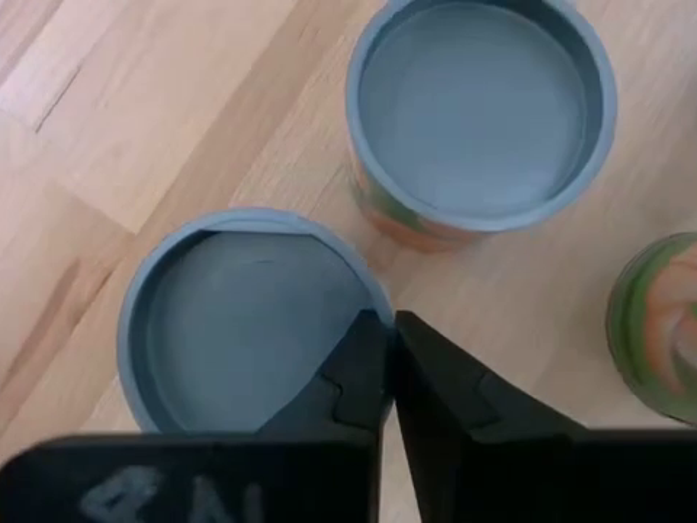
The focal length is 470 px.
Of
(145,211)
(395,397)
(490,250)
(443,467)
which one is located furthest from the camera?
(145,211)

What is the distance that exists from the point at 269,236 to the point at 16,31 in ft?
0.655

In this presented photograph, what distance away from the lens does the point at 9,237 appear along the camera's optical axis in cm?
21.0

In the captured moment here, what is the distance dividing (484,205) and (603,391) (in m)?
0.094

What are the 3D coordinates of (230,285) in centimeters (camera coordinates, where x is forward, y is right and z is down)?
(11.7, -3.0, 0.6)

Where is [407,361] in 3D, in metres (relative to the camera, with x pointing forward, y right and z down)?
(0.089, 0.011, 0.019)

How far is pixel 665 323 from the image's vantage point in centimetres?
14.0

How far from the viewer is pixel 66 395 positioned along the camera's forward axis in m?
0.205

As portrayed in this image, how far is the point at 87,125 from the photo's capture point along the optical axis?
21.5 centimetres

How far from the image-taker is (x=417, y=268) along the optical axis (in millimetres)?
167

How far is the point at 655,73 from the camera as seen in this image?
6.87 inches

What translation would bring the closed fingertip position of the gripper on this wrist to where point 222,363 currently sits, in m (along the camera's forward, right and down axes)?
(0.008, -0.040, 0.007)

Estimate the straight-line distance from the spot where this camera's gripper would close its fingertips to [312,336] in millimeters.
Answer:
19

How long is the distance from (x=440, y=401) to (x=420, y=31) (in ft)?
0.306

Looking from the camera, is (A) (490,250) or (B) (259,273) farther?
(A) (490,250)

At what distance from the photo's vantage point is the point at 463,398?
0.068 metres

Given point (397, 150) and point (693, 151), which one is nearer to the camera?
point (397, 150)

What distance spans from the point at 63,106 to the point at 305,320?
17.9 centimetres

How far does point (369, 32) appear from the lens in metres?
0.112

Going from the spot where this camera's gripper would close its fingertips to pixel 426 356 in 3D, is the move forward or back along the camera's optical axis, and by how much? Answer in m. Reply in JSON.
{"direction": "back", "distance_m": 0.026}

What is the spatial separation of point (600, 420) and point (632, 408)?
12 mm

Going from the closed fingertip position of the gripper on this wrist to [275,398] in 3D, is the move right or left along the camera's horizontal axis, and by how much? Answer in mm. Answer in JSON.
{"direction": "left", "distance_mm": 27}

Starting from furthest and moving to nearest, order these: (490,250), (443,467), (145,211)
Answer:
(145,211) > (490,250) > (443,467)

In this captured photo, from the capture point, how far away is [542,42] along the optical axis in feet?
0.397

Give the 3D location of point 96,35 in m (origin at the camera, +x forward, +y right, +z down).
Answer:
(0.219, -0.119, -0.106)

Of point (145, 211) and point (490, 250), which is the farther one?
point (145, 211)

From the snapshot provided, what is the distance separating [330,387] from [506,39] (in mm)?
100
